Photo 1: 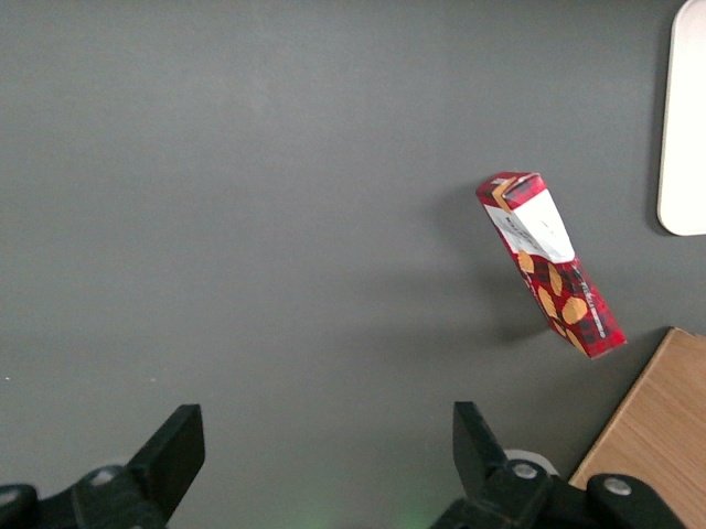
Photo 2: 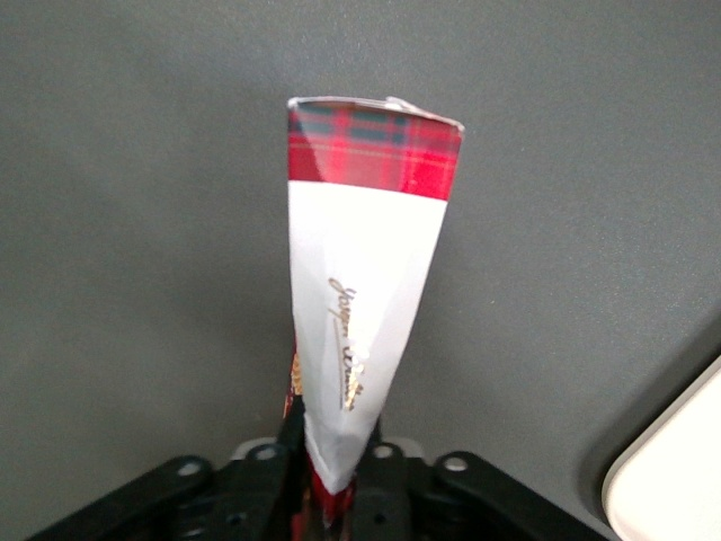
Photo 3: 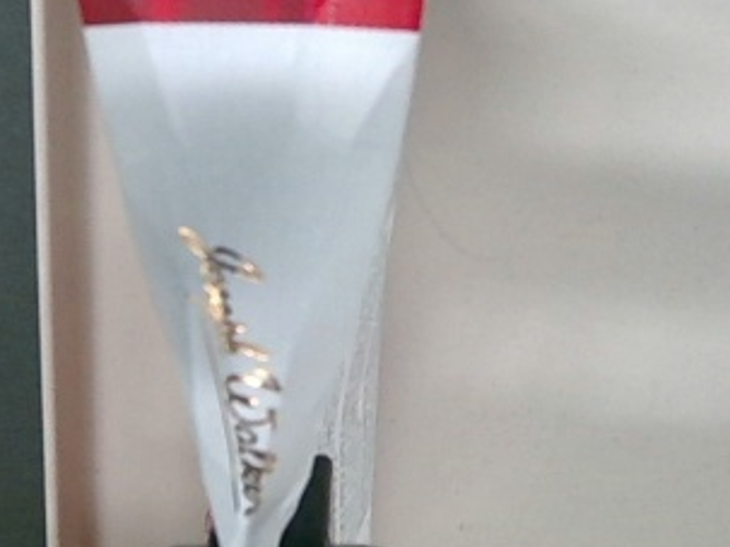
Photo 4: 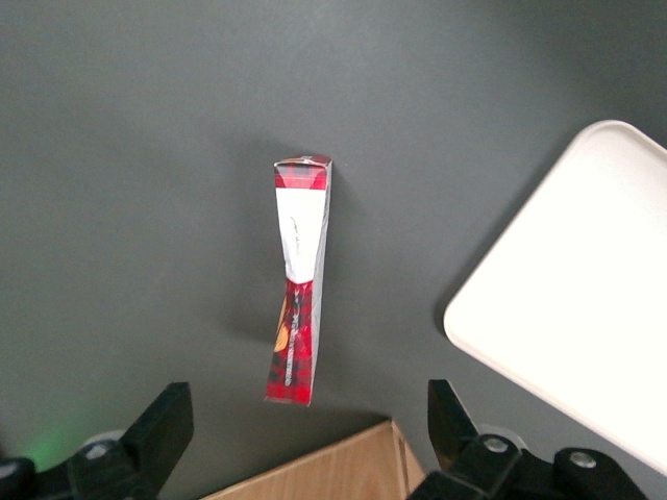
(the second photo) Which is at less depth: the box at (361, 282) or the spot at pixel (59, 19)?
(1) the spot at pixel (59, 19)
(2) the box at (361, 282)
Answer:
2
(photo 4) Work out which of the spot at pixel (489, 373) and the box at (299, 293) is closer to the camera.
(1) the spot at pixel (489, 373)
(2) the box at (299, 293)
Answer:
2
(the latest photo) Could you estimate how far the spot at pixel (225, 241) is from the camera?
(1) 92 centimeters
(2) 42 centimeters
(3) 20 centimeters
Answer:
2
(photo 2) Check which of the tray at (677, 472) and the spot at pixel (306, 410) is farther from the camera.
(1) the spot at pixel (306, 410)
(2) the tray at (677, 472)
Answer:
2
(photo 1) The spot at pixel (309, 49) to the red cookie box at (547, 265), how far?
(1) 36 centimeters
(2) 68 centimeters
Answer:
1
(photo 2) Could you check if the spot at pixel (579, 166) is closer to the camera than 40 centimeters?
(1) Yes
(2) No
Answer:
1
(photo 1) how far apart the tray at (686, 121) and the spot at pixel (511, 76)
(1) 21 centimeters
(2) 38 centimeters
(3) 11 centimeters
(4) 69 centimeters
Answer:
1
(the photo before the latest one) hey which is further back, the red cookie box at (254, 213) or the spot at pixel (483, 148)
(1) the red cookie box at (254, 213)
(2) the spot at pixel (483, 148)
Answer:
2
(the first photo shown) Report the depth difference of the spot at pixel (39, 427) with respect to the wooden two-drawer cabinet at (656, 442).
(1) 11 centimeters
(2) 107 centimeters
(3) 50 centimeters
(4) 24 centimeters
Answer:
1
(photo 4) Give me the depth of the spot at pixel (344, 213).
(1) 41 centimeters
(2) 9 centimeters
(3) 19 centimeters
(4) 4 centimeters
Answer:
1
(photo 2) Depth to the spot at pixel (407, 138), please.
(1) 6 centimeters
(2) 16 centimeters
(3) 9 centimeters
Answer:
3
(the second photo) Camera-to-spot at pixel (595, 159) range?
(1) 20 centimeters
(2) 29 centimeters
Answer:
1
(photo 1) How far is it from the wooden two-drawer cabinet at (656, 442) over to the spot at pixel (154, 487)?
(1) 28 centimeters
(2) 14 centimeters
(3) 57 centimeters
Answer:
3
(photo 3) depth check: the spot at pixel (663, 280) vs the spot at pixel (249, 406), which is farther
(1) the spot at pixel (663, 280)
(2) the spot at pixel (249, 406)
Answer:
1
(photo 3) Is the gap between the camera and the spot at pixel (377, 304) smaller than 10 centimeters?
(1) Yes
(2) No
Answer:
2
